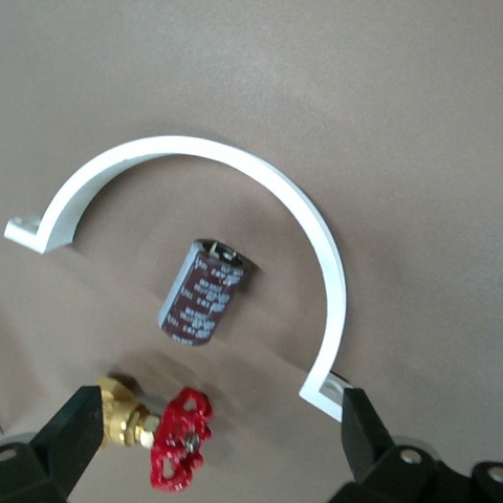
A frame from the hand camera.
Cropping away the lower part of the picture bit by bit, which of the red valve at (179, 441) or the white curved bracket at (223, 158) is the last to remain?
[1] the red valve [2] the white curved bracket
[2]
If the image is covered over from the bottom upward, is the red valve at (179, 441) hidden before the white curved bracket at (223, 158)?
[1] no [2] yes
[2]
